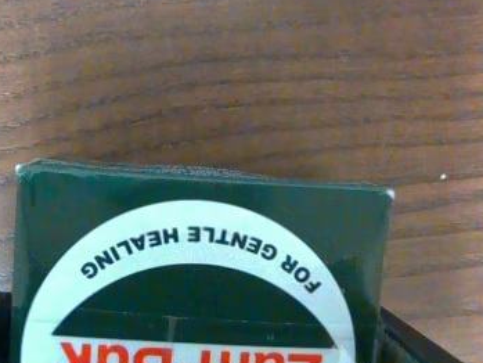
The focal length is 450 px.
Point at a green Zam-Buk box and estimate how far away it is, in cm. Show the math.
Position in the image: (198, 270)
Edges: (14, 287), (378, 300)
Size in the image = √((378 − 14)² + (300 − 287)²) = 364 px
Physical size ≈ 6.0 cm
Distance from the camera = focal length × physical size / size in the image = 450 × 6.0 / 364 = 7.4 cm
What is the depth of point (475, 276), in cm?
10.2
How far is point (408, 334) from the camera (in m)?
0.076
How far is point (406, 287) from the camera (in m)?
0.102
